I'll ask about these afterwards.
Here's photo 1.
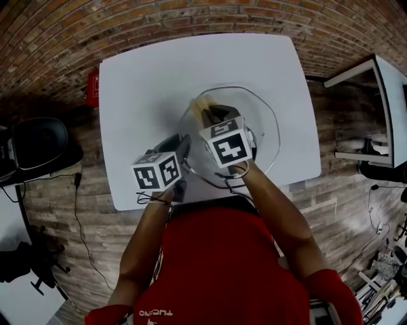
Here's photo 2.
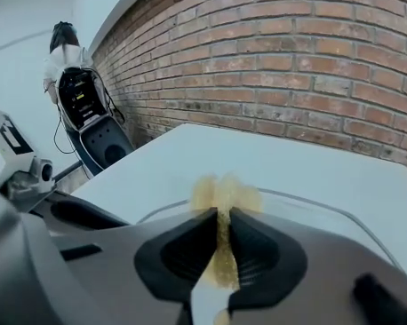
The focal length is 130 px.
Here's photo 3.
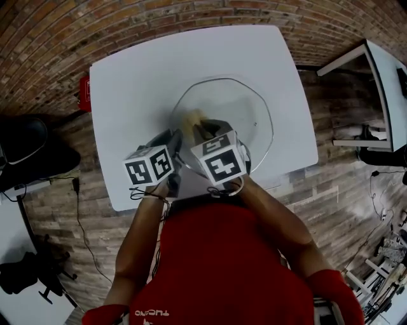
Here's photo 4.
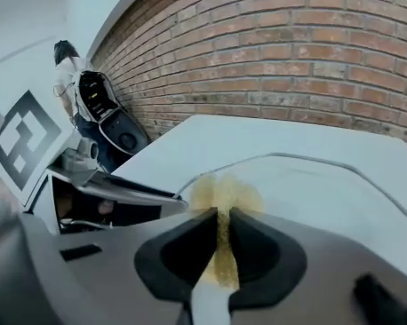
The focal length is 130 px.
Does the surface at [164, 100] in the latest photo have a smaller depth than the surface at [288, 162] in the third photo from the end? No
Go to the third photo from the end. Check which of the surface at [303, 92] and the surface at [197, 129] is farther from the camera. The surface at [197, 129]
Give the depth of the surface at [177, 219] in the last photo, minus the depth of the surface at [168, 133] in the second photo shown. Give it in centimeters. -41.7 cm
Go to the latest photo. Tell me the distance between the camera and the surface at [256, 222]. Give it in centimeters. 8.1 cm
